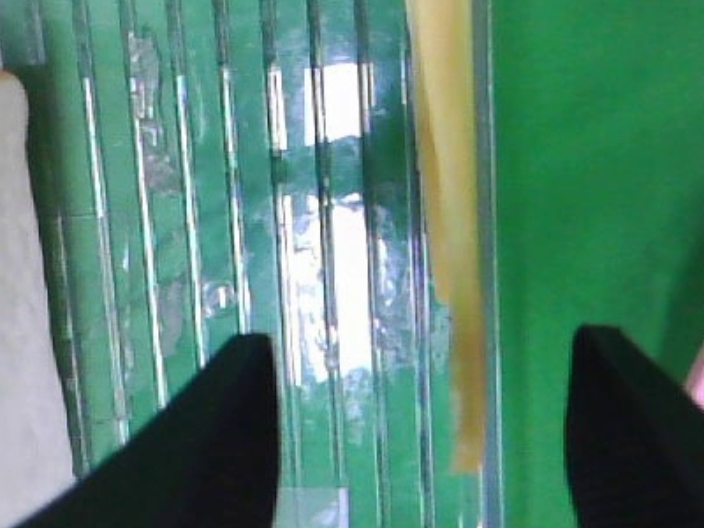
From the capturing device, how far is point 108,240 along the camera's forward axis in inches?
8.58

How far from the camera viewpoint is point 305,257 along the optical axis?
212 mm

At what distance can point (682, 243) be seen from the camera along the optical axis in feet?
0.654

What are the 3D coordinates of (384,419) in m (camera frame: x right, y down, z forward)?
(0.008, 0.038, 0.222)

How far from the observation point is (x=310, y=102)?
7.92 inches

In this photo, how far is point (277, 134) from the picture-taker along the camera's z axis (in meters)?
0.205

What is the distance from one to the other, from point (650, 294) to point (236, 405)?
0.132 meters

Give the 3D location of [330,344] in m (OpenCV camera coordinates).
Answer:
(-0.005, 0.019, 0.218)

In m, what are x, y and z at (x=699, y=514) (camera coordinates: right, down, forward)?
(0.030, 0.022, 0.077)

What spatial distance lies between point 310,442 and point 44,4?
0.123 meters

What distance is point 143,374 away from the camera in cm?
22.7

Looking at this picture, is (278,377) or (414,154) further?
(278,377)

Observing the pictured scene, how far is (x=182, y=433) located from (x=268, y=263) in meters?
0.122

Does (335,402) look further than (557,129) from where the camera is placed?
Yes

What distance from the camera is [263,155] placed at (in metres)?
0.207

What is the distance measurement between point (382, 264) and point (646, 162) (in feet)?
0.218

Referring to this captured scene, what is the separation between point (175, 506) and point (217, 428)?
0.014 m

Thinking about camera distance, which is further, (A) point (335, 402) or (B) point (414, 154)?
(A) point (335, 402)

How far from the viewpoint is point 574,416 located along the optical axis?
0.121m

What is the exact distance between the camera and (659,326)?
0.206 meters

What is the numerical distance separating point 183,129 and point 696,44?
120 mm
